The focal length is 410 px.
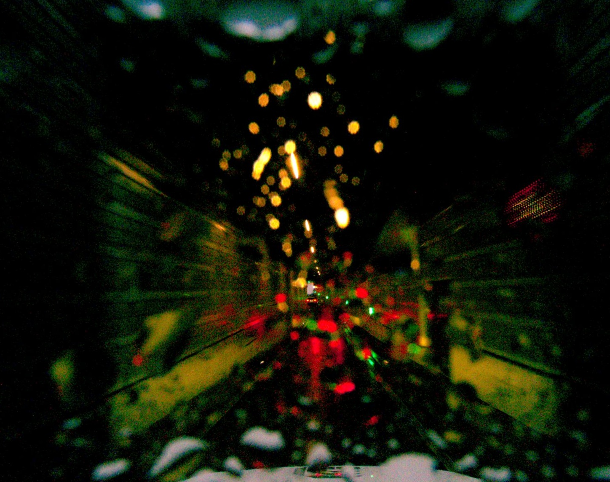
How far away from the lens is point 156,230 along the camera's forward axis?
6.10 m

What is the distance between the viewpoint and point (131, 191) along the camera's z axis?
5.37 meters

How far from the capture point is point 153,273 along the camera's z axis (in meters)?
5.77

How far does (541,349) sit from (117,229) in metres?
5.11

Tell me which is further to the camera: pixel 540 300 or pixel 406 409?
pixel 406 409

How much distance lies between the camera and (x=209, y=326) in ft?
27.1

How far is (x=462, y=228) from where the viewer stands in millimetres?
7414

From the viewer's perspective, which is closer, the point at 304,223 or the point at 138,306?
the point at 138,306

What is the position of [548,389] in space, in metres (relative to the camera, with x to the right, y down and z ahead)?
(2.76, 1.63, 4.31)

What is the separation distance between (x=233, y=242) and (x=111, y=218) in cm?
620

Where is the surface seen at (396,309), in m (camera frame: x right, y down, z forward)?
(3.17, 2.31, 13.83)

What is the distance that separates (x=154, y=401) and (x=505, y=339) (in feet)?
16.0

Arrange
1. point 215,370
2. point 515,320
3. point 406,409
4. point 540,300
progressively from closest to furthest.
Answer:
point 540,300, point 515,320, point 406,409, point 215,370

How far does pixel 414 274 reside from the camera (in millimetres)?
11131

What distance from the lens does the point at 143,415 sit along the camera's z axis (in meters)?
4.97

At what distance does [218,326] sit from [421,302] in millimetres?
5236

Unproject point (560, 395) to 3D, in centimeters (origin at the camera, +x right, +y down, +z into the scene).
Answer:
(275, 161, 408)

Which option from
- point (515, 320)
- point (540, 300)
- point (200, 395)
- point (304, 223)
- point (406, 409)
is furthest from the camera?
point (304, 223)

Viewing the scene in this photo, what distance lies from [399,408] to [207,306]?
4.27 meters

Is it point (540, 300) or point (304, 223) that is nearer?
point (540, 300)

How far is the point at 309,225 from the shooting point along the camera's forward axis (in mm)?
17077

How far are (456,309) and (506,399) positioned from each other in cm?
227

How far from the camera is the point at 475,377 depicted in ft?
21.2
